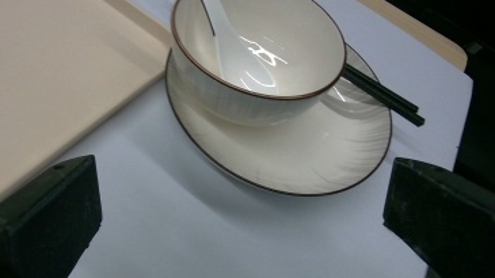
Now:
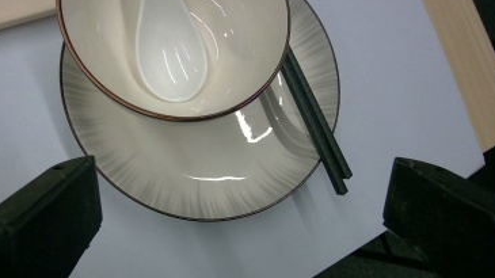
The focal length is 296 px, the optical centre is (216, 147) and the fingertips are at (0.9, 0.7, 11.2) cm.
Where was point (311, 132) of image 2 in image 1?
[374, 95]
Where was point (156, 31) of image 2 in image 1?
[230, 62]
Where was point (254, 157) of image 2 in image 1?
[337, 137]
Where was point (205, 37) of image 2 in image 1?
[269, 68]
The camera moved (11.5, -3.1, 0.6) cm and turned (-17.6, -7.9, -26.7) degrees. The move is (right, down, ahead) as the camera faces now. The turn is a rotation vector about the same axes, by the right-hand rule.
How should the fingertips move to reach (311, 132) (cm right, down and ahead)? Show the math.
Match in image 1: (374, 95)
Lens distortion: small
With the camera's turn undone = (374, 95) rotated by (17.6, 7.9, 26.7) degrees = (474, 91)
Shift in x = 474 - 311 = 163 px
Pixels from centre = 474 - 216 = 258 px
Depth = (focal length * move right - pixels from centre * move ahead) / shift = (296 * 11.5 - 258 * 0.6) / 163 = (3404 - 154.8) / 163 = 3249.2 / 163 = 19.9 cm
Right of the camera = (x - centre x) * depth / focal length = (311 - 216) * 19.9 / 296 = 6.4 cm
Down from the camera = (y - centre y) * depth / focal length = (132 - 147) * 19.9 / 296 = -1.0 cm
Offset = (right, down, depth) - fingertips = (6.4, -1.0, 19.9) - (0.9, 0.7, 11.2) = (5.5, -1.7, 8.7) cm
Between the fingers? no
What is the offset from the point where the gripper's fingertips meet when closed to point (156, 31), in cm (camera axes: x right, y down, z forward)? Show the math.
Match in image 1: (230, 62)
Lens distortion: small
With the camera's turn undone = (230, 62) rotated by (17.6, 7.9, 26.7) degrees = (342, -21)
Shift in x = 342 - 156 = 186 px
Pixels from centre = 342 - 216 = 126 px
Depth = (focal length * move right - pixels from centre * move ahead) / shift = (296 * 11.5 - 126 * 0.6) / 186 = (3404 - 75.6) / 186 = 3328.4 / 186 = 17.9 cm
Right of the camera = (x - centre x) * depth / focal length = (156 - 216) * 17.9 / 296 = -3.6 cm
Down from the camera = (y - centre y) * depth / focal length = (31 - 147) * 17.9 / 296 = -7.0 cm
Offset = (right, down, depth) - fingertips = (-3.6, -7.0, 17.9) - (0.9, 0.7, 11.2) = (-4.5, -7.7, 6.7) cm
Between the fingers? no
